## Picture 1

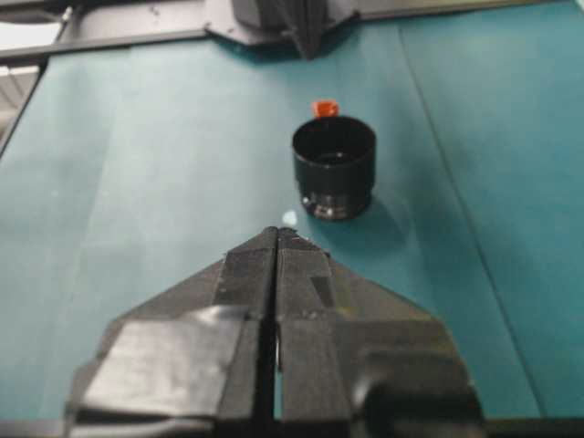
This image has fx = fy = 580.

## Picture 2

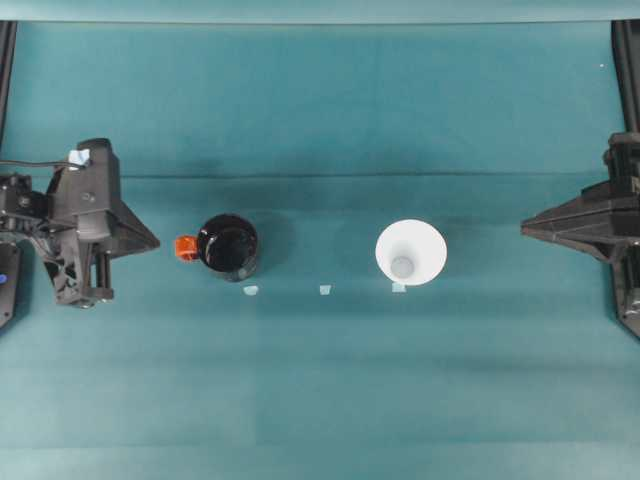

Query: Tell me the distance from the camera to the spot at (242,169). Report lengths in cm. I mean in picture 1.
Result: 57.3
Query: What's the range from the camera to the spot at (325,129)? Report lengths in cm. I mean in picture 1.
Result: 51.8
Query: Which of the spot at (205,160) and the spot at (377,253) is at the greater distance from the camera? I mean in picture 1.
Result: spot at (205,160)
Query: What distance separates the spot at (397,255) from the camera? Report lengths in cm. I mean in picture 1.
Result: 47.3
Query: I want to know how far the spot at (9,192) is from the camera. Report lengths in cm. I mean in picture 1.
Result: 57.6
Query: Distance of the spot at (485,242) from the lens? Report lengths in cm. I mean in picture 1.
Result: 47.6
